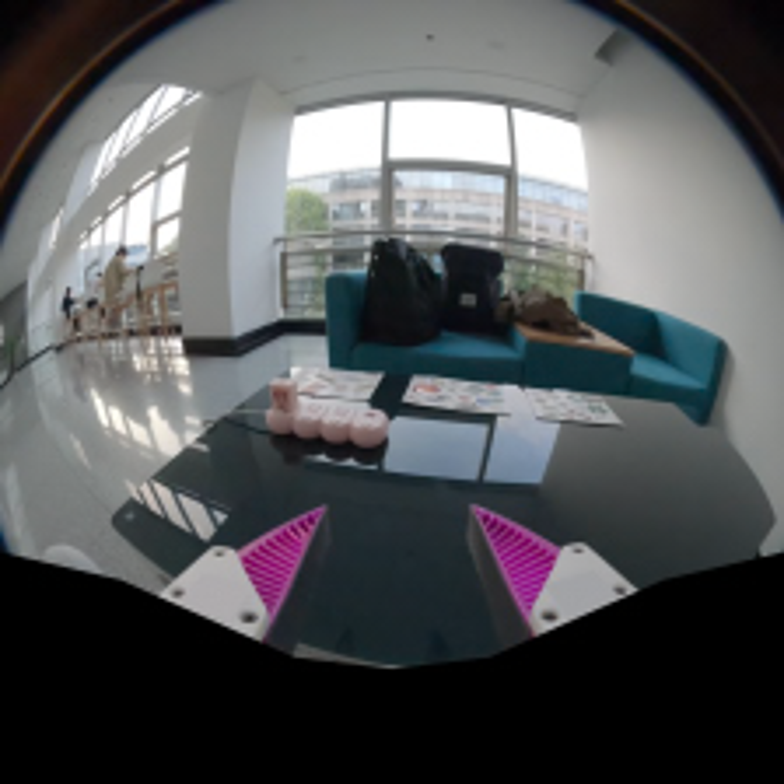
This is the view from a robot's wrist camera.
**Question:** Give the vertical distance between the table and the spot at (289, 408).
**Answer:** 1.5 inches.

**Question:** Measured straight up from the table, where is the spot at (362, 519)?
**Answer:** 0.0 inches.

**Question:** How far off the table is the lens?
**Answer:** 9.8 inches.

